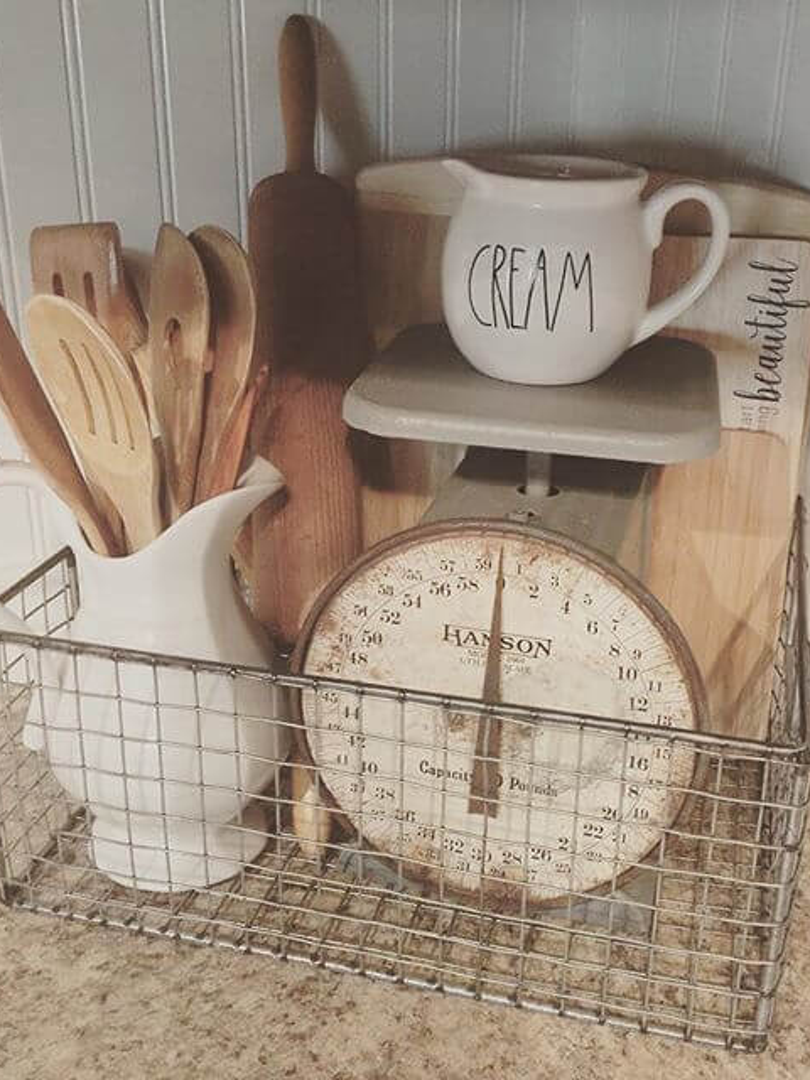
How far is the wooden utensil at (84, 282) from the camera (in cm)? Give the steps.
Edges: (84, 222), (125, 355)
Real size across the view ≈ 9.0 cm
Size in the image = √((125 − 84)² + (355 − 222)²) = 139 px
Focal length ≈ 1260 px
Depth = focal length × real size / size in the image = 1260 × 9.0 / 139 = 81.6 cm
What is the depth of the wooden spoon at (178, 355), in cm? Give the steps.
Edges: (178, 227), (177, 519)
Real size across the view ≈ 16.6 cm
Size in the image = √((178 − 177)² + (519 − 227)²) = 292 px
Depth = focal length × real size / size in the image = 1260 × 16.6 / 292 = 71.6 cm
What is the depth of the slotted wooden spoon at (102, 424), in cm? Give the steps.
Edges: (41, 293), (156, 538)
Real size across the view ≈ 14.9 cm
Size in the image = √((156 − 41)² + (538 − 293)²) = 271 px
Depth = focal length × real size / size in the image = 1260 × 14.9 / 271 = 69.3 cm
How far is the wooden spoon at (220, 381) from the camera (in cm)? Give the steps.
Edges: (220, 227), (224, 492)
Real size across the view ≈ 15.1 cm
Size in the image = √((224 − 220)² + (492 − 227)²) = 265 px
Depth = focal length × real size / size in the image = 1260 × 15.1 / 265 = 71.8 cm
